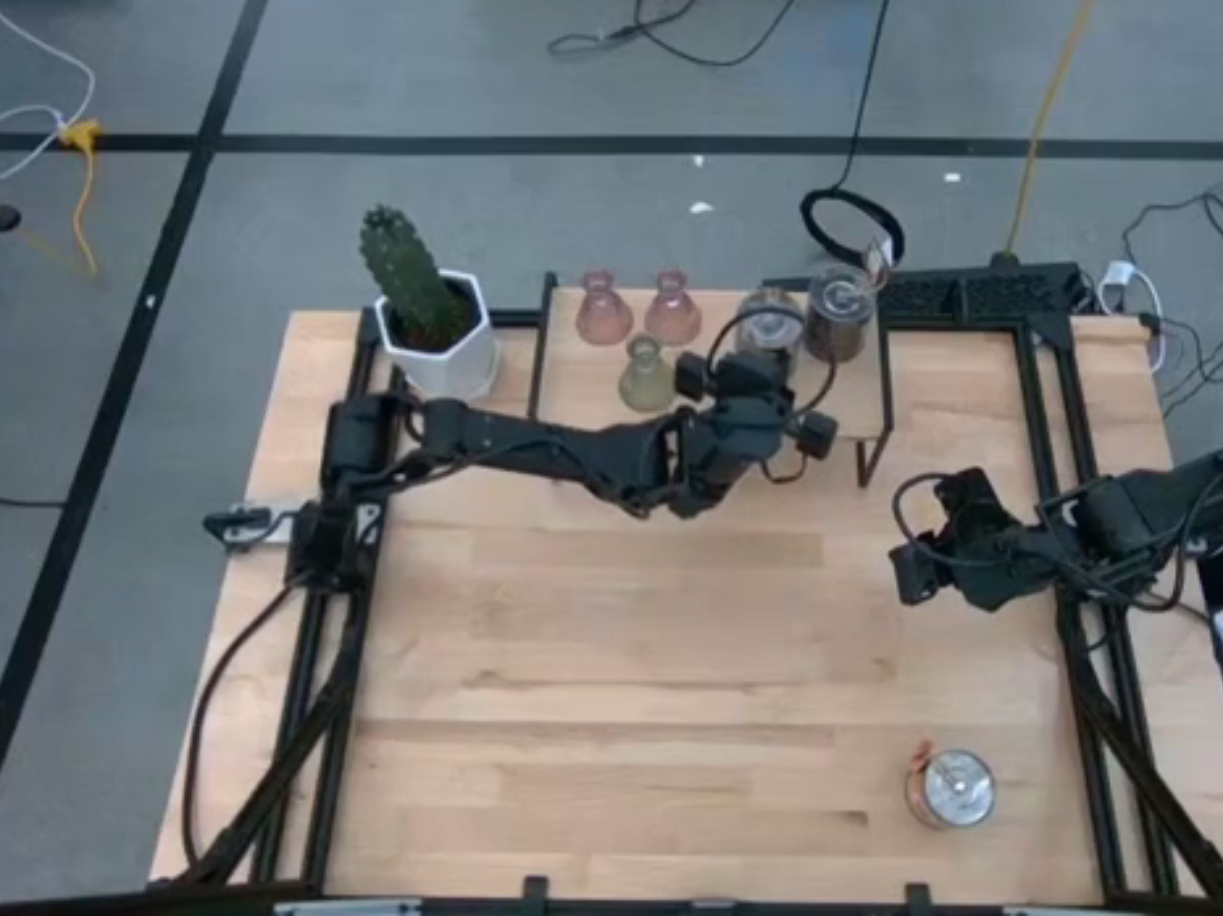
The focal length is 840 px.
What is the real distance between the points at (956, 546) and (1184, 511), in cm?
19.9
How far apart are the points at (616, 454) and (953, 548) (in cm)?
33.6
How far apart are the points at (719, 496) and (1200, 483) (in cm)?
41.4
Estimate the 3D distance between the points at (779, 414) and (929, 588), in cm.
22.9
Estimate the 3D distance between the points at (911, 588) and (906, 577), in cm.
1.0
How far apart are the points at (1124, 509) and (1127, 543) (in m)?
0.028
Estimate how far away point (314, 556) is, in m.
0.894
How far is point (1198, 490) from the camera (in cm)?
69.2
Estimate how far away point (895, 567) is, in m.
0.780
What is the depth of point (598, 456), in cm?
76.3
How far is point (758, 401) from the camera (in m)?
0.809
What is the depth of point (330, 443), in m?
0.708
